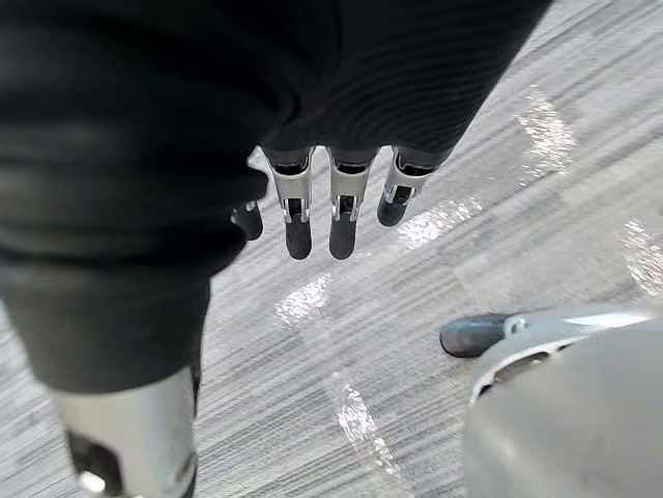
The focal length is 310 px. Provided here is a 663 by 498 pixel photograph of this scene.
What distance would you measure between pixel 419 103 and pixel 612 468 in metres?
0.219

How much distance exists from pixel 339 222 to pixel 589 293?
49.5 cm

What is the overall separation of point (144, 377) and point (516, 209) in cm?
58.7

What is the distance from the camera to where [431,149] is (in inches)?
3.47

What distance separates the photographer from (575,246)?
18.88 inches

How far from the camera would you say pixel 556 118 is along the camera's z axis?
0.510 meters

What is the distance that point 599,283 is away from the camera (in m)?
0.461

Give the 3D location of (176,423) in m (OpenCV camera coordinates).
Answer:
(-0.030, 0.033, 0.064)

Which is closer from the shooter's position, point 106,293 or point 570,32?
point 106,293

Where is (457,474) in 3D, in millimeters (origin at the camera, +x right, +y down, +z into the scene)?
(203, 322, 469)

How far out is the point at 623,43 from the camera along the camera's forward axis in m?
0.490

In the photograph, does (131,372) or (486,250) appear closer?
(131,372)

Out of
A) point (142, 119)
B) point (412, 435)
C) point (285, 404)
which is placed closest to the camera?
point (142, 119)

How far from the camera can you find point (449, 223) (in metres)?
0.532

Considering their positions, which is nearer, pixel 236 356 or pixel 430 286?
pixel 430 286

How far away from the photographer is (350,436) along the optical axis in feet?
1.733

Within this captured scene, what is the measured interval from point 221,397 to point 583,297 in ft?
2.132

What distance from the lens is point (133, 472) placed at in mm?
61

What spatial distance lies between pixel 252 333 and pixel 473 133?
0.550 m

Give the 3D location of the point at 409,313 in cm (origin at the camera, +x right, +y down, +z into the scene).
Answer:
(14.6, 8.9, 52.2)

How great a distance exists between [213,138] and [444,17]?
0.035 m

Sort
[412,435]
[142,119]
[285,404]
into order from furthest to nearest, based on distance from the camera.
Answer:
[285,404]
[412,435]
[142,119]

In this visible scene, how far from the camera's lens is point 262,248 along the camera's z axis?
63.4 cm
